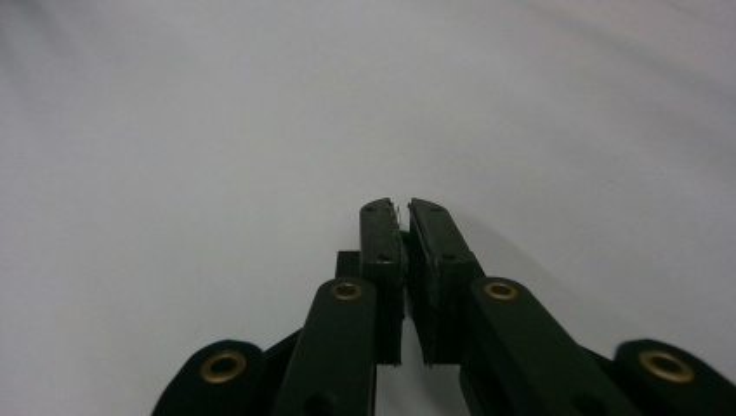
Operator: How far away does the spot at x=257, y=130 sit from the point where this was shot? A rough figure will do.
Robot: Approx. 14 centimetres
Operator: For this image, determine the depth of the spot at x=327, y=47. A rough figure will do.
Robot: Approx. 16 centimetres
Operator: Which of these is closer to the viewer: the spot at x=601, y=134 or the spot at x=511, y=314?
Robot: The spot at x=511, y=314
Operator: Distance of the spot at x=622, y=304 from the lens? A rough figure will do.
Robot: Approx. 10 centimetres
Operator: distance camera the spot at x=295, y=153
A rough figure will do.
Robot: Approx. 14 centimetres
